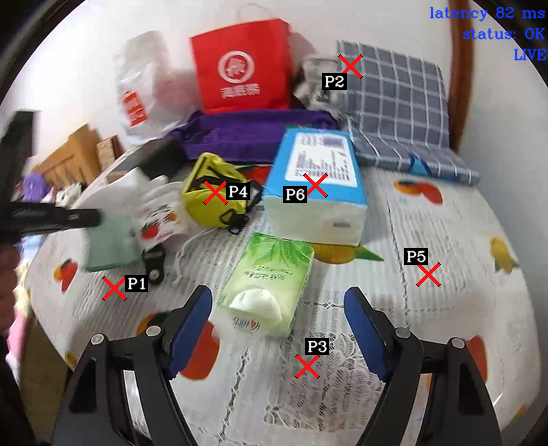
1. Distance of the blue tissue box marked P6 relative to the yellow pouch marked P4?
10.0 cm.
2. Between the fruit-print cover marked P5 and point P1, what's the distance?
33.1 cm.
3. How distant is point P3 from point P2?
47.2 cm.
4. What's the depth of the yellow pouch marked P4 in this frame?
20.6 cm.
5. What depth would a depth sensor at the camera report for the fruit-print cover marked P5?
16.5 cm.
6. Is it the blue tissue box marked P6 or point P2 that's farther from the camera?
Point P2.
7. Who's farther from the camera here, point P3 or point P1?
Point P1.
